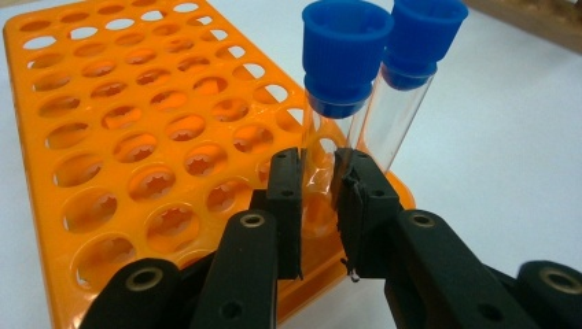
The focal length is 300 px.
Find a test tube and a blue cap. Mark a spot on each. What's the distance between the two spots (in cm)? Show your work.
Test tube: at (427, 18), depth ≈ 6.1 cm
Blue cap: at (347, 23), depth ≈ 4.9 cm
Gap in the image plane ≈ 2.0 cm
Depth gap = 6.1 − 4.9 = 1.2 cm
Distance = √(gap in the image plane² + depth gap²) = √(2.0² + 1.2²) = 2.3 cm
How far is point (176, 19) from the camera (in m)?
0.197
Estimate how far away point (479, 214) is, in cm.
16.6
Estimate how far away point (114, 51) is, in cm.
17.2
